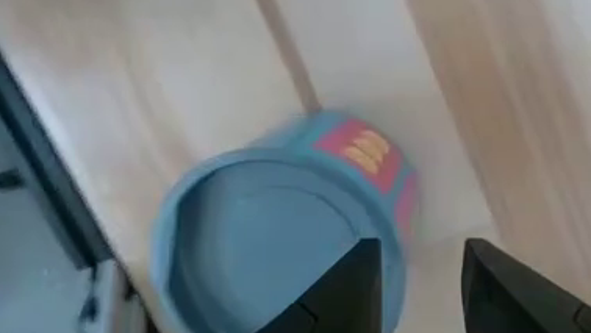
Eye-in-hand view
So is the surface at (410, 216) further from the camera than 0.09 metres, would you say? Yes.
depth of the surface at (341, 135)
I need it in m. Round it. Approximately 0.15 metres.
How much distance separates the camera from the surface at (94, 325) in m? Round it. Approximately 0.20 metres.
How far back from the lens is the surface at (232, 216) in m? Round it. Approximately 0.13 metres.
